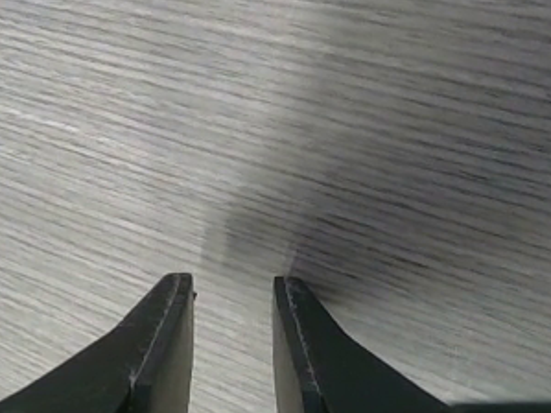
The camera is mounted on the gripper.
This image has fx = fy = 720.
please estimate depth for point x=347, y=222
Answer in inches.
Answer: 5.4 in.
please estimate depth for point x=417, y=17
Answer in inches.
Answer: 4.5 in.
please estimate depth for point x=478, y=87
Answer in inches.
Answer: 4.5 in.
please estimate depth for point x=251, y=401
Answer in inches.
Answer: 6.9 in.
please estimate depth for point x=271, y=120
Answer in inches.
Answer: 5.3 in.
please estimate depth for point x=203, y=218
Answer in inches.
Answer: 6.0 in.
